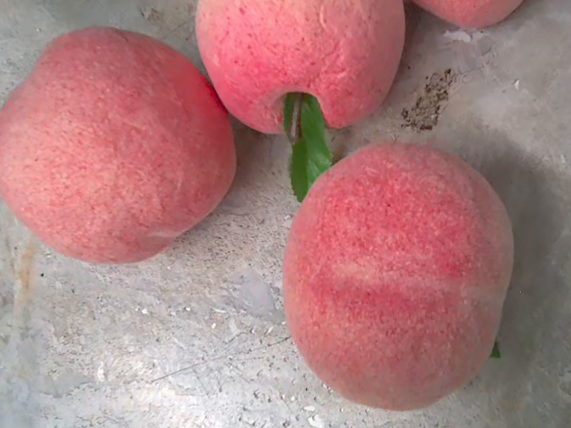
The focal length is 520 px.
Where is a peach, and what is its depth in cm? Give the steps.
Pixel: (110, 137)
Endpoints: (29, 228), (193, 64)
Size in the image = √((193 − 29)² + (228 − 64)²) = 232 px
Real size ≈ 7.5 cm
Distance from the camera = focal length × real size / size in the image = 520 × 7.5 / 232 = 16.8 cm
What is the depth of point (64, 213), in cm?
16.6
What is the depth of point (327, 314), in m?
0.143
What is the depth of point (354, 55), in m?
0.169
